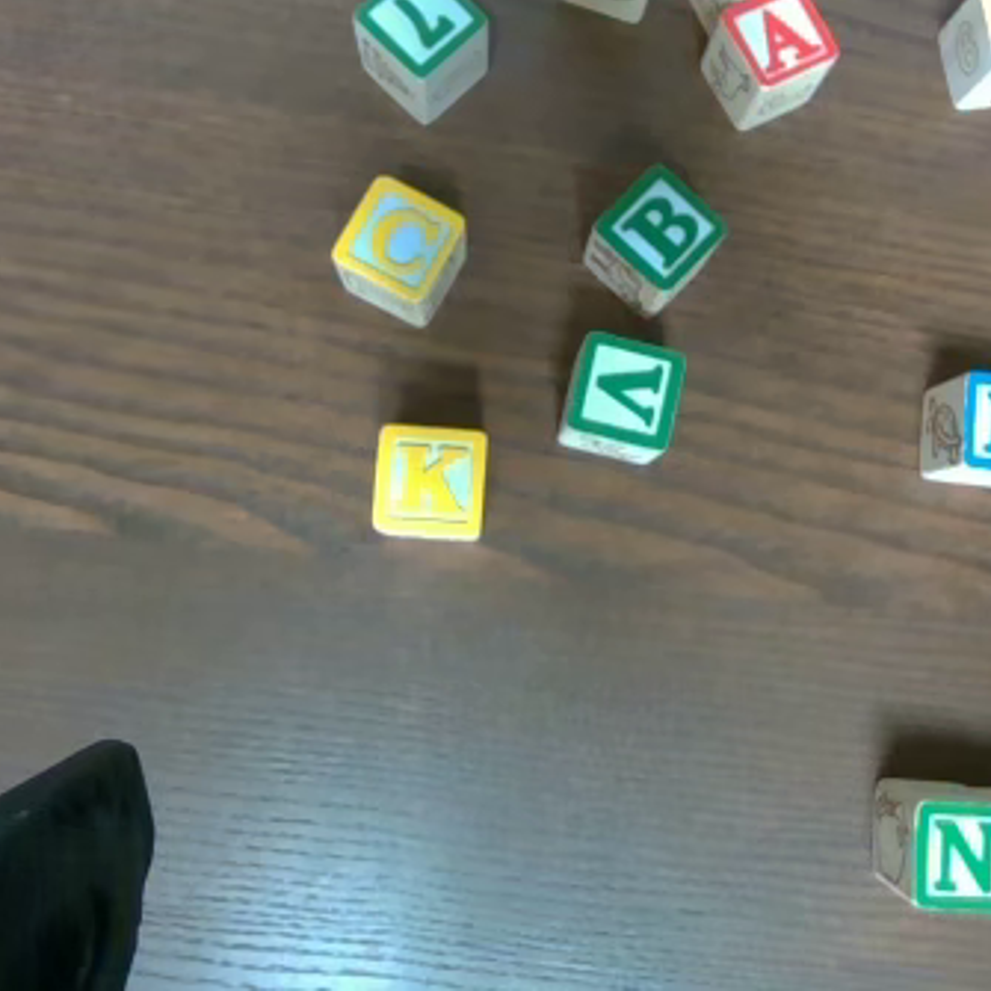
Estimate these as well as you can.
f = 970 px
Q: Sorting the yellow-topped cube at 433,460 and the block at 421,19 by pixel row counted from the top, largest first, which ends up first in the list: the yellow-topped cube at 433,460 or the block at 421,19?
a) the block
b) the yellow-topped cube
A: b
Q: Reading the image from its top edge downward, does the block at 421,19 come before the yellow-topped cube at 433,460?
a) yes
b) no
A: a
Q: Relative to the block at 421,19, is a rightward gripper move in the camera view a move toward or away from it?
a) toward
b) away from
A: b
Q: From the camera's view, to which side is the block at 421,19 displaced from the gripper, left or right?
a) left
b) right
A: a
